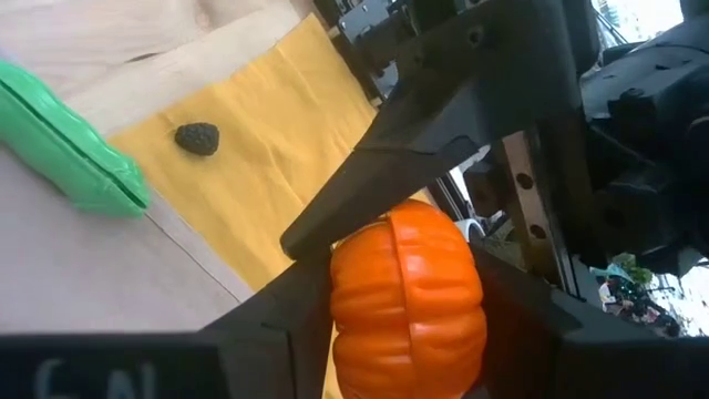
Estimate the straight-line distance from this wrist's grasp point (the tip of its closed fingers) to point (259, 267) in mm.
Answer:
174

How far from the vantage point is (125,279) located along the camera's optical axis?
0.187 meters

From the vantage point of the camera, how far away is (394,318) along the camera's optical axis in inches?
2.89

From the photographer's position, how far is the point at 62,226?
17.1 cm

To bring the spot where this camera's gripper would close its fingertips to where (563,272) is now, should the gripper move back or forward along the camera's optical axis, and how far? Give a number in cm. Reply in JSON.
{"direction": "forward", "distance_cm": 2.2}

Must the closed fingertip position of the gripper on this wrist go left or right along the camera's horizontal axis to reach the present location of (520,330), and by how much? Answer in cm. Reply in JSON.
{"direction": "right", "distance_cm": 2.0}

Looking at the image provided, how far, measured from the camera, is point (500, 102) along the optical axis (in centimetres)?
9.4

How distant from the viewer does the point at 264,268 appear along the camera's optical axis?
0.868 ft

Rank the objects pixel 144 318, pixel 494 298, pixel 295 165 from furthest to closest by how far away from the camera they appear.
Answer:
pixel 295 165 → pixel 144 318 → pixel 494 298

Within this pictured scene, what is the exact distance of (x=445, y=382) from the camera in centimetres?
7.4

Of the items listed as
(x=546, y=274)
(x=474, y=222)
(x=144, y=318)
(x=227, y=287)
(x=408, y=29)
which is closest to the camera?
(x=546, y=274)

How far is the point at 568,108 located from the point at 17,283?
216mm

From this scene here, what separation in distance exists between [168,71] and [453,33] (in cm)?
21.6

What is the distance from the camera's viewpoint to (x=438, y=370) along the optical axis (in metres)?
0.072

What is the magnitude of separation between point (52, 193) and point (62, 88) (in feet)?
0.196

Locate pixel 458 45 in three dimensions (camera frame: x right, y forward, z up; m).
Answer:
(0.030, 0.101, 0.043)

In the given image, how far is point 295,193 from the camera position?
1.036ft

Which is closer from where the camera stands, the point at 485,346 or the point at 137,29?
the point at 485,346

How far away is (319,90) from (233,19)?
113 mm

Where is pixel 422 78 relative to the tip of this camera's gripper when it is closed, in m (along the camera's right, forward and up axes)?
(0.011, 0.004, 0.056)

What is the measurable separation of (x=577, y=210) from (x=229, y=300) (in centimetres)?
20.2

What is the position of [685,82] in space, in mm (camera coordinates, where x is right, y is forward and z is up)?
(103, 110, 35)

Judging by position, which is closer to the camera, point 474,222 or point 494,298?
point 494,298

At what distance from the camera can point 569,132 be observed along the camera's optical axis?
10.9cm

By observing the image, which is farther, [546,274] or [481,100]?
[546,274]

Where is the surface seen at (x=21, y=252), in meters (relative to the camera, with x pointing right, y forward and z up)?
(-0.145, 0.157, -0.024)

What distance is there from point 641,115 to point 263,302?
12.2cm
